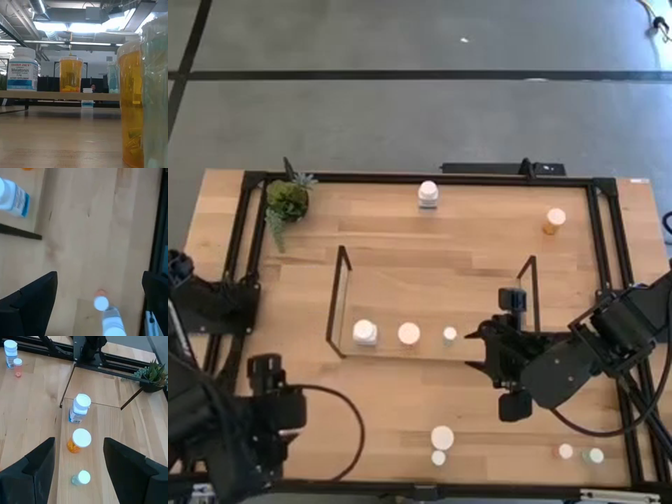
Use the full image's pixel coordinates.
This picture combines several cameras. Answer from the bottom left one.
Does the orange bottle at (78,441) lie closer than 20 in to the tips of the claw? yes
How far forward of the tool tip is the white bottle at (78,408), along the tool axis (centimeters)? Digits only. 27.1
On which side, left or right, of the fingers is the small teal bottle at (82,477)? right
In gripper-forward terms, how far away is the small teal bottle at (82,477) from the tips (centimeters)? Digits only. 15.0
